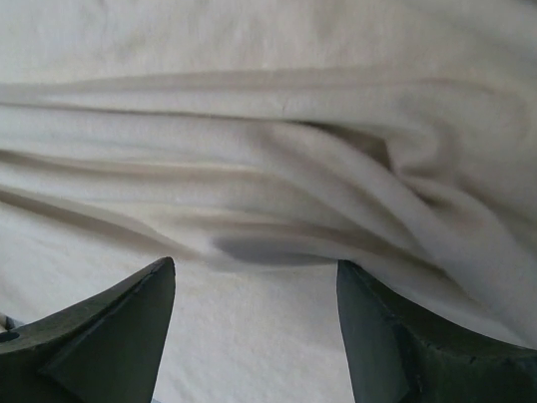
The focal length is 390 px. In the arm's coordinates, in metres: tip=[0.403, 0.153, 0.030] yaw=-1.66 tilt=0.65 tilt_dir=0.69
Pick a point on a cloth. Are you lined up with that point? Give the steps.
Cloth: pixel (259, 133)
Spot straight below the gripper: (265, 257)
Error right in the picture: about 0.000 m
Error up in the picture: about 0.050 m
Picture right, in the arm's axes = (cos(yaw), sin(yaw)) = (cos(-1.66), sin(-1.66)) = (-0.089, -0.996)
Picture up, in the arm's axes = (-sin(yaw), cos(yaw)) = (0.996, -0.089)
Move = error right * picture right + error up * picture up = 0.000 * (-0.089, -0.996) + 0.050 * (0.996, -0.089) = (0.050, -0.004) m
Goal = tip + move = (0.403, 0.153) + (0.050, -0.004) = (0.453, 0.149) m
Length of the move = sqrt(0.050^2 + (-0.004)^2) = 0.050 m
Lined up (within 0.02 m)? 0.050 >= 0.02, so no
